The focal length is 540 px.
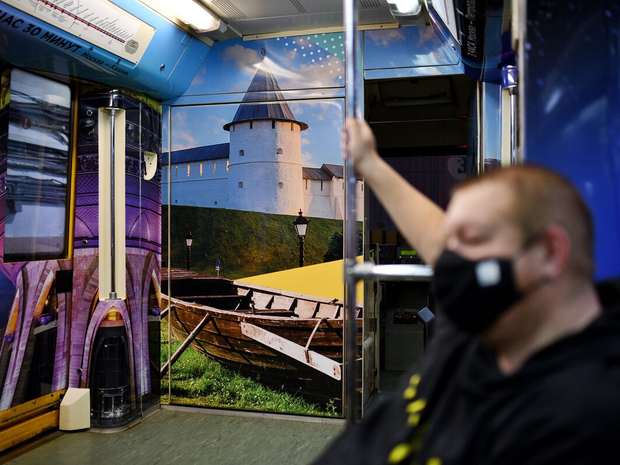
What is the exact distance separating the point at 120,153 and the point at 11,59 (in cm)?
81

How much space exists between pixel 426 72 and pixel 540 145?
8.31ft

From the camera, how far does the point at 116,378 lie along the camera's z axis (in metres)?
3.44

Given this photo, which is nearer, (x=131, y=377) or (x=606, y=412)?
(x=606, y=412)

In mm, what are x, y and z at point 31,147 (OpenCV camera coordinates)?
(-1665, -504, 3188)

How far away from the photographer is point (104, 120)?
134 inches

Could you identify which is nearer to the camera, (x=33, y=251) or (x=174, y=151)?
(x=33, y=251)

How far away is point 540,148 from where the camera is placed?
3.70ft

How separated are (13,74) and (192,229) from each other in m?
1.48

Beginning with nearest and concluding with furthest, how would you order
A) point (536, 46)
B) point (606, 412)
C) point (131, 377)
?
point (606, 412), point (536, 46), point (131, 377)

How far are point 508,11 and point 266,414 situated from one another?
287 cm

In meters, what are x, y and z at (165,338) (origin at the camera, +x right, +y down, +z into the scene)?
(-1.05, 0.77, 3.89)

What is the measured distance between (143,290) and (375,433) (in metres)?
3.03

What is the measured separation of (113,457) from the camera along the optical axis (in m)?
2.96

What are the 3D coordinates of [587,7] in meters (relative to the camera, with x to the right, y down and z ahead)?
(0.58, -0.47, 1.13)

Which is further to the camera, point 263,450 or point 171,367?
point 171,367

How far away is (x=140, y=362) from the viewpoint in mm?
3660

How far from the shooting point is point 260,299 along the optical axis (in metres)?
3.76

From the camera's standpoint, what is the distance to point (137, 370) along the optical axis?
3.62 meters

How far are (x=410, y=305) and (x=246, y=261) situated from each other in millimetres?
1869

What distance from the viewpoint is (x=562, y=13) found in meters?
1.13

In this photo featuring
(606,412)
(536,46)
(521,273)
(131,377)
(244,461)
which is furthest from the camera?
(131,377)

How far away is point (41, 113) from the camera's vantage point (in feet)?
10.6
